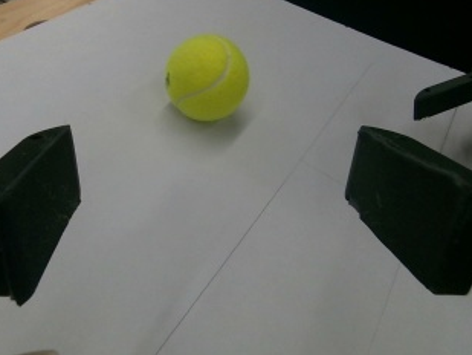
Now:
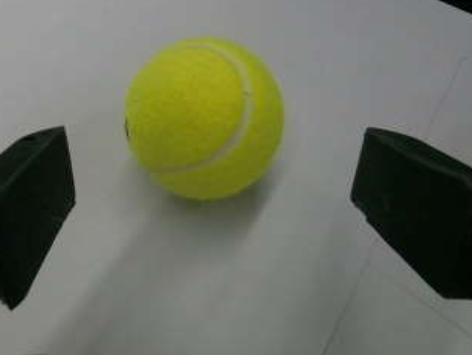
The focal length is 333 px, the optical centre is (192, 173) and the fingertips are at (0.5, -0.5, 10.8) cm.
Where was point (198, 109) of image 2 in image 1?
[205, 61]
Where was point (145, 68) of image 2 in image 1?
[179, 47]
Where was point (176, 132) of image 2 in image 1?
[195, 72]
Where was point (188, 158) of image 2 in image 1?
[201, 86]
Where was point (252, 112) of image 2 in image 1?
[231, 64]
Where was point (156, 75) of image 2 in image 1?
[185, 48]
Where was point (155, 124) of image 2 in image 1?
[184, 70]
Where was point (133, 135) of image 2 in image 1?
[172, 78]
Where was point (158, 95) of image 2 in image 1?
[186, 56]
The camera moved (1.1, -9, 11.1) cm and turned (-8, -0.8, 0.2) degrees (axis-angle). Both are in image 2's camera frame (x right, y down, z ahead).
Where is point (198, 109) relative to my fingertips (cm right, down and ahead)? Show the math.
Same point in image 1: (205, 61)
Lens distortion: small
Corrected for the turn = (205, 61) rotated by (8, 0.8, -0.2) degrees = (210, 6)
Shift in y = 6 - 109 = -103 px
Pixels from centre = 6 - 173 = -167 px
Depth = (focal length * move down - pixels from centre * move ahead) / shift = (333 * (-9) - (-167) * 11.1) / (-103) = (-2997 - (-1853.7)) / (-103) = -1143.3 / (-103) = 11.1 cm
Right of the camera = (x - centre x) * depth / focal length = (198 - 192) * 11.1 / 333 = 0.2 cm
Down from the camera = (y - centre y) * depth / focal length = (109 - 173) * 11.1 / 333 = -2.1 cm
From the fingertips = (right, down, depth) - fingertips = (0.2, -2.1, 11.1) - (0.5, -0.5, 10.8) = (-0.3, -1.6, 0.3) cm
Would the fingertips close on that exact spot? maybe
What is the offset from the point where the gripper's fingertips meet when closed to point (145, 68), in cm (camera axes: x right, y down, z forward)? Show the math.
Same point in image 1: (179, 47)
Lens distortion: small
Corrected for the turn = (179, 47) rotated by (8, 0.8, -0.2) degrees = (182, -9)
Shift in y = -9 - 68 = -77 px
Pixels from centre = -9 - 173 = -182 px
Depth = (focal length * move down - pixels from centre * move ahead) / shift = (333 * (-9) - (-182) * 11.1) / (-77) = (-2997 - (-2020.2)) / (-77) = -976.8 / (-77) = 12.7 cm
Right of the camera = (x - centre x) * depth / focal length = (145 - 192) * 12.7 / 333 = -1.8 cm
Down from the camera = (y - centre y) * depth / focal length = (68 - 173) * 12.7 / 333 = -4.0 cm
From the fingertips = (right, down, depth) - fingertips = (-1.8, -4.0, 12.7) - (0.5, -0.5, 10.8) = (-2.3, -3.5, 1.9) cm
Would the fingertips close on that exact spot? no
